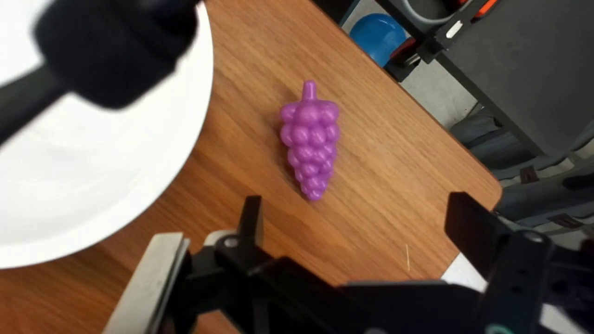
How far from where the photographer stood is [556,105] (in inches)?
13.64

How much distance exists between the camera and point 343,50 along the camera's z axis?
10.47 inches

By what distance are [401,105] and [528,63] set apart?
0.570 feet

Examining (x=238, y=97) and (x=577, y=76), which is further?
(x=577, y=76)

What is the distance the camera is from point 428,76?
1.115 metres

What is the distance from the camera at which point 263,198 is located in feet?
0.844

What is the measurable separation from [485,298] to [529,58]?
13.90 inches

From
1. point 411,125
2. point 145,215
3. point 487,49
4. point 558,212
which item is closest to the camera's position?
point 145,215

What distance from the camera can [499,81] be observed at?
1.107 feet

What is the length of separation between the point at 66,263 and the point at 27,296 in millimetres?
32

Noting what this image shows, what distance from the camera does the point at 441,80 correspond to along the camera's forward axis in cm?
112.1

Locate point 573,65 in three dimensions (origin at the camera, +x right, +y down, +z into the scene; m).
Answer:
(0.284, -0.105, 0.349)

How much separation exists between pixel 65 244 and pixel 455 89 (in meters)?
1.191

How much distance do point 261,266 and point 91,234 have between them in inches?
4.75

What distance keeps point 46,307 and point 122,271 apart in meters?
0.053

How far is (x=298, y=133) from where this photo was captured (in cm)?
22.2

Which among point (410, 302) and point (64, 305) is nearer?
point (410, 302)

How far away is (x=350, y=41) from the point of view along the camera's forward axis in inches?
10.51

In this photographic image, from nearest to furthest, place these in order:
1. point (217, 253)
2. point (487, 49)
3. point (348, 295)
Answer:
point (348, 295), point (217, 253), point (487, 49)

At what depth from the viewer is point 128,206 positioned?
0.569 ft

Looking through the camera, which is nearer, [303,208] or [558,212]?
[303,208]

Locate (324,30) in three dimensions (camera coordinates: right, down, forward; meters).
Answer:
(0.021, -0.106, 0.264)

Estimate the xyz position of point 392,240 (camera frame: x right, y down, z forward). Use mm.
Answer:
(76, 58, 270)
